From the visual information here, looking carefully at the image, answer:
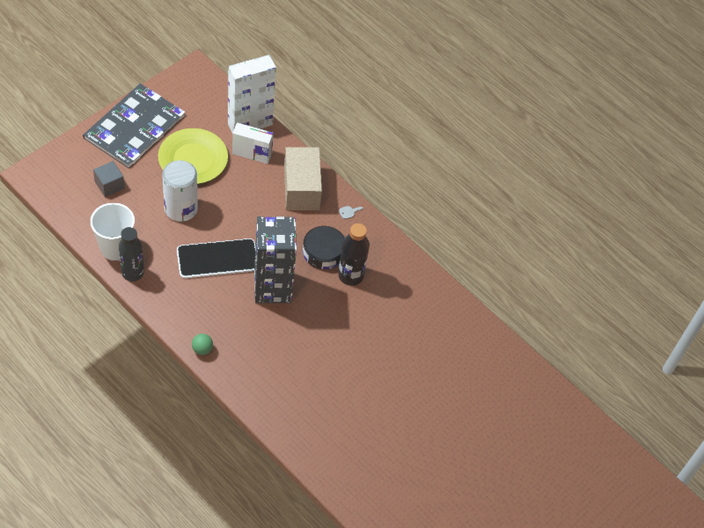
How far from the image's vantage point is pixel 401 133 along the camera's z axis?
3.71 m

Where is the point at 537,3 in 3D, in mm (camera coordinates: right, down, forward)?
(571, -804, 4033)

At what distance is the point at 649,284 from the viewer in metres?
3.51

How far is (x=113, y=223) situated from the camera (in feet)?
8.30

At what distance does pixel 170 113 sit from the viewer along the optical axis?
272.2cm

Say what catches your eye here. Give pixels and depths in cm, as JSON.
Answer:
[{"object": "phone", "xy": [216, 258], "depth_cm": 254.7}, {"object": "bottle", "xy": [354, 256], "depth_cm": 246.2}]

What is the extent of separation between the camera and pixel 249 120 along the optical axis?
2.70 m

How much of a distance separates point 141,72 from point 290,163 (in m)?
1.28

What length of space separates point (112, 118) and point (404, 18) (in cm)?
147.7

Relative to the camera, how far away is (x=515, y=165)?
3685mm

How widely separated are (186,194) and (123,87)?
129.1 cm

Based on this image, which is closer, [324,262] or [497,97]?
[324,262]

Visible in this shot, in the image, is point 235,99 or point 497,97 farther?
point 497,97

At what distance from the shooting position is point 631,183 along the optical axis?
368.8 cm

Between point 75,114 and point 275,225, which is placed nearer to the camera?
point 275,225

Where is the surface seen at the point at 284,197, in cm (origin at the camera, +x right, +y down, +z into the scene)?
(-13.6, -13.4, 264.9)

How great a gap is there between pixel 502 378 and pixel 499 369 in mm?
21

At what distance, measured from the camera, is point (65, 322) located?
329.2 cm
